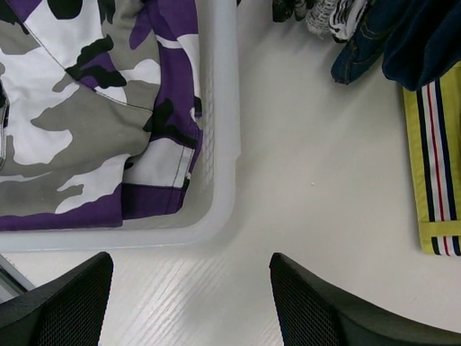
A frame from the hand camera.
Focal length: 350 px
gap between jaw tips and the white bin seen at 209,202?
[a] 15.0 inches
[b] 30.3 inches
[c] 3.7 inches
[d] 7.4 inches
-> [c] 3.7 inches
Is the cloth seen at 61,103 inside 4 inches of the manipulator's finger tips?
[a] No
[b] Yes
-> [a] No
